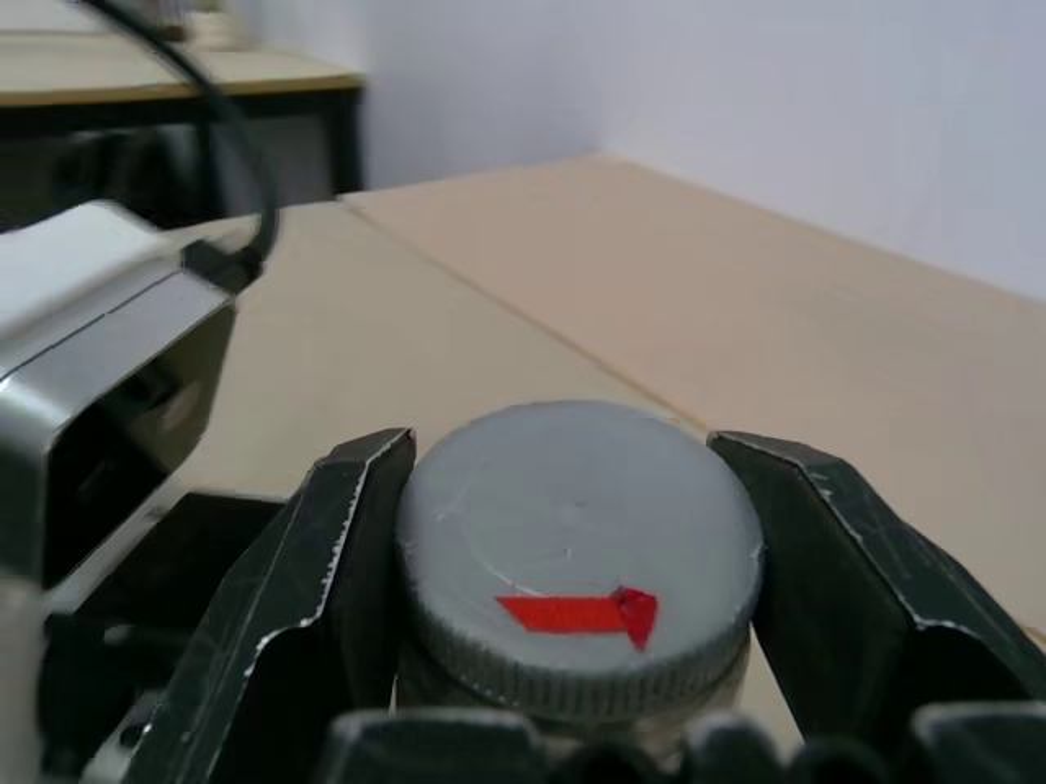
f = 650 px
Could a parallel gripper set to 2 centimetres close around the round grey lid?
nope
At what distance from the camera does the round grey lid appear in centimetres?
7.6 centimetres
